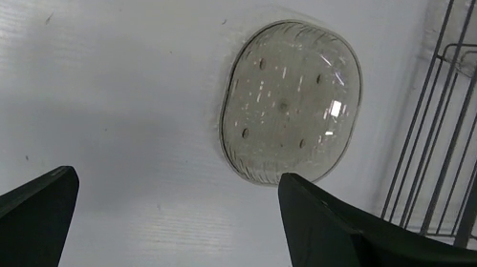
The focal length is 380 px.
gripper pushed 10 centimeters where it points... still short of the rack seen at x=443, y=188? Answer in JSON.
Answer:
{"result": true}
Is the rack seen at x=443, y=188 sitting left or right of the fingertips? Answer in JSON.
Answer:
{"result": "right"}
